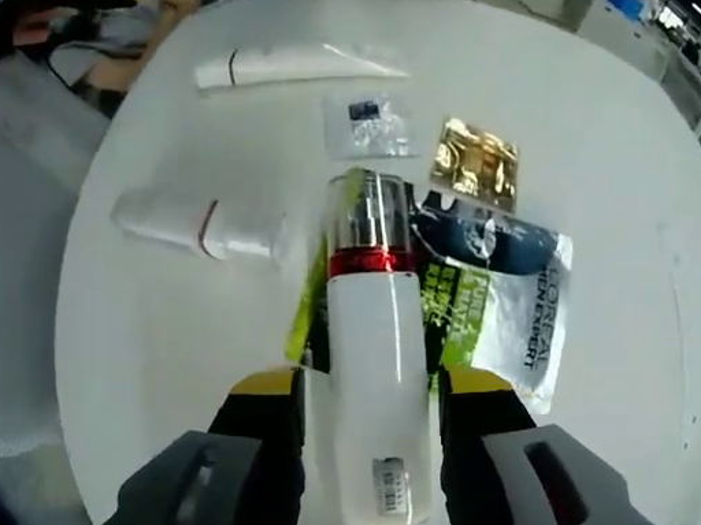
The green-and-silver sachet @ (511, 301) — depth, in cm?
14.8
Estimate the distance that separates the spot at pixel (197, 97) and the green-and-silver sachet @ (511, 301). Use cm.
29.6
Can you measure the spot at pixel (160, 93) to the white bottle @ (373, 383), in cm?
31.8
